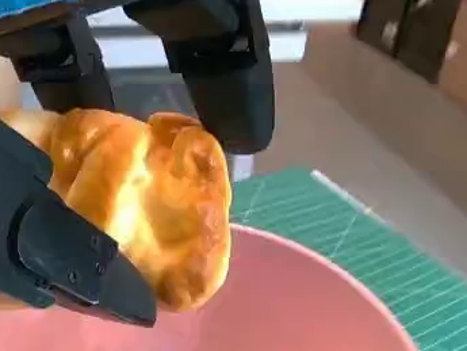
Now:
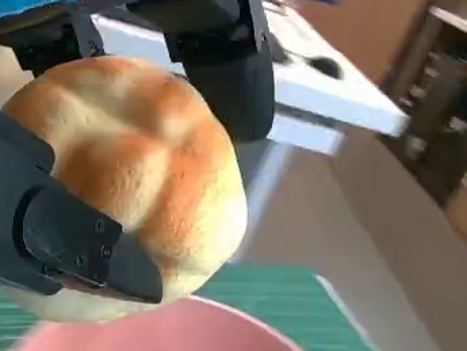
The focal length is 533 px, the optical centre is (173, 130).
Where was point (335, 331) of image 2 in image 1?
[340, 218]
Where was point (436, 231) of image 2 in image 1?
[433, 106]
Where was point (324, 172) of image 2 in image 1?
[309, 84]
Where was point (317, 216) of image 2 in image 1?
[314, 127]
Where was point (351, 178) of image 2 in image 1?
[337, 81]
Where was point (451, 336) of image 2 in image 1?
out of view
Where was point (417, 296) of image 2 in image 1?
[431, 172]
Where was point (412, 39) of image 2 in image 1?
out of view
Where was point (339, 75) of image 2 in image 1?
out of view
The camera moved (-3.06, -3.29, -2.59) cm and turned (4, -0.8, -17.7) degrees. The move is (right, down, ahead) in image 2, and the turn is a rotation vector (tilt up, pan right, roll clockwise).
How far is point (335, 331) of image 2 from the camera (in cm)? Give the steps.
In image 1: (340, 218)
Lens distortion: small
Corrected for the turn = (340, 218) rotated by (-4, 0.8, 17.7) degrees = (310, 306)
Parallax in x = 310 - 335 = -25 px
Pixels from centre = 310 - 173 = 137 px
Depth = (focal length * move right - pixels from centre * move ahead) / parallax = (533 * (-3.06) - 137 * (-2.59)) / (-25) = (-1630.98 - (-354.83)) / (-25) = -1276.15 / (-25) = 51.0 cm
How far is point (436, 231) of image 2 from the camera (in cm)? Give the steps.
In image 1: (433, 106)
Lens distortion: small
Corrected for the turn = (433, 106) rotated by (-4, 0.8, 17.7) degrees = (433, 225)
Parallax in y = 225 - 231 = -6 px, too small to triangulate
Depth ≈ 260.2 cm
